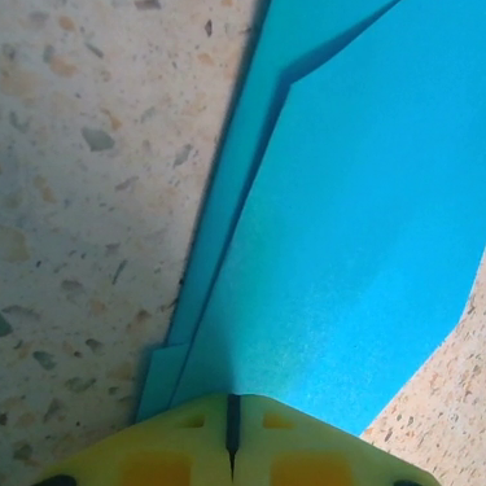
- lateral correction for the teal-blue sheet located at [406, 46]: right
- the teal-blue sheet located at [406, 46] along-axis offset from the jaw tips: 2.9cm
- gripper-frame up/down to the teal-blue sheet located at [406, 46]: 6.2cm up
